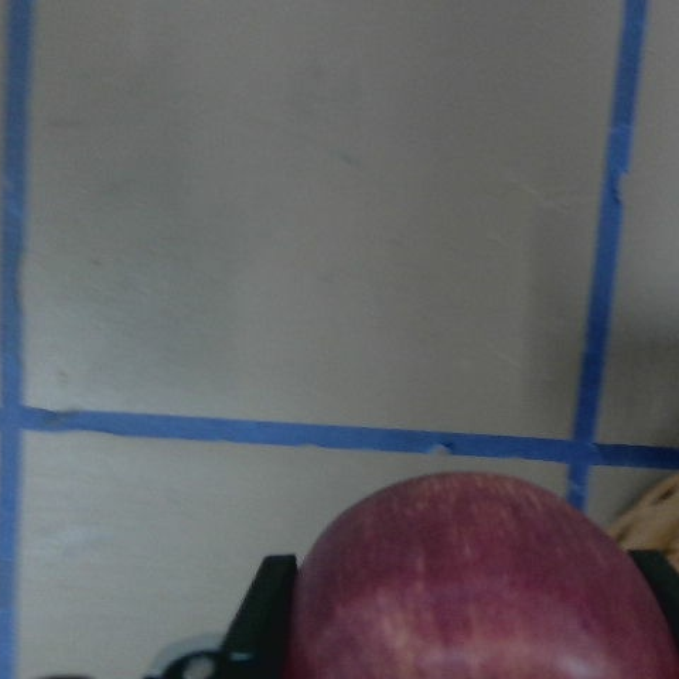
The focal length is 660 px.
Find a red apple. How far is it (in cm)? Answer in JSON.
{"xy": [450, 576], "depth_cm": 13.3}
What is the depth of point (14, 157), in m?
0.26
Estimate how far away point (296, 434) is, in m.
0.28
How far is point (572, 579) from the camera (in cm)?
13.4
